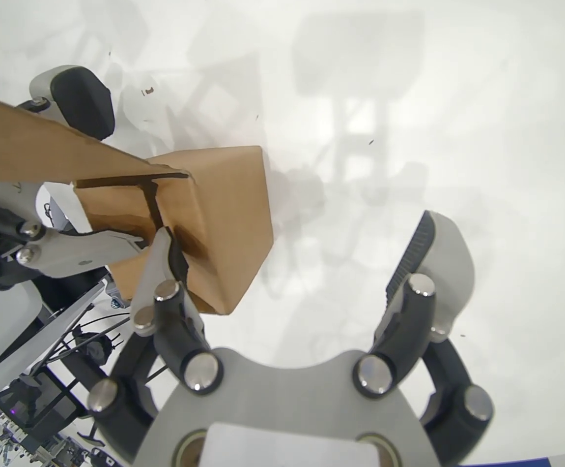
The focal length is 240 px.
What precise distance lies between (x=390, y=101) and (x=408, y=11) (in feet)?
0.137

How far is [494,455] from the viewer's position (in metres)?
0.230

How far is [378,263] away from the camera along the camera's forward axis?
168 millimetres

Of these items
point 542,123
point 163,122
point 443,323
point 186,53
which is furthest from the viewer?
point 163,122

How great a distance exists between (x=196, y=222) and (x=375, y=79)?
0.118 meters

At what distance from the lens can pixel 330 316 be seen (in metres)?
0.205

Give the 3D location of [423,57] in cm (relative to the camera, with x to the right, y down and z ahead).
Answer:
(7.2, -8.8, 10.8)

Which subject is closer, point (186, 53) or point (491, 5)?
point (491, 5)

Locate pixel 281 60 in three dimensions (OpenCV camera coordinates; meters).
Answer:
(0.001, -0.100, 0.127)

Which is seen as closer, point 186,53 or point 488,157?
point 488,157

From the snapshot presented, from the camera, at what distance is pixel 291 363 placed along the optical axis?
0.823ft

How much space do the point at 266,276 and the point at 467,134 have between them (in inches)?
6.57

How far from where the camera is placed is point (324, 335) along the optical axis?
0.714ft

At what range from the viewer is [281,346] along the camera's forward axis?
0.797ft

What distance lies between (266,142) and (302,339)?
18.0 cm

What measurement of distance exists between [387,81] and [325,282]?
0.141 metres

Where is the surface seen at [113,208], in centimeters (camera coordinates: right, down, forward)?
(-8.6, -1.3, 11.7)

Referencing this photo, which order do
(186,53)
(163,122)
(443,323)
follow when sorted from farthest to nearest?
1. (163,122)
2. (186,53)
3. (443,323)

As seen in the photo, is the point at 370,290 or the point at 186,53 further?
the point at 370,290

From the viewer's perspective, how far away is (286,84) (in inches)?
5.20

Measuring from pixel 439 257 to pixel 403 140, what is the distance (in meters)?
0.078

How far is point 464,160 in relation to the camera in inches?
4.86

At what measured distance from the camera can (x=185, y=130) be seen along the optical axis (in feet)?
0.544
